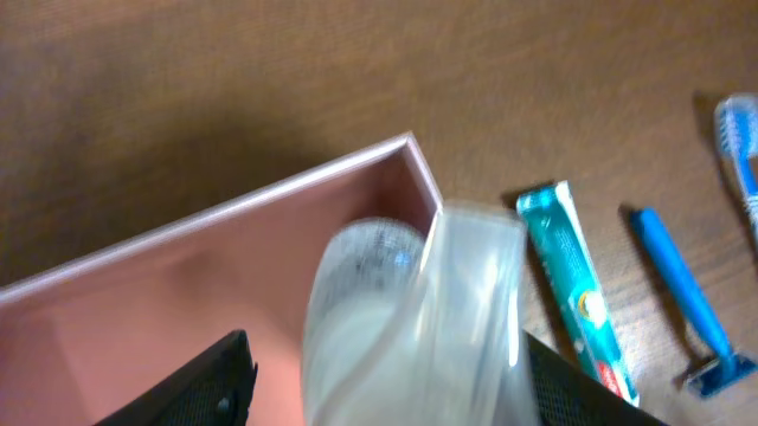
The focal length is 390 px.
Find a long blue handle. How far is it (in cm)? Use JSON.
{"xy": [648, 226], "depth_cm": 23.0}
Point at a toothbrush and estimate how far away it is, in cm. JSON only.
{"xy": [736, 117], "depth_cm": 24.6}
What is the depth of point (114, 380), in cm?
20.4
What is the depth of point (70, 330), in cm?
20.4
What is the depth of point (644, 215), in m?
0.232
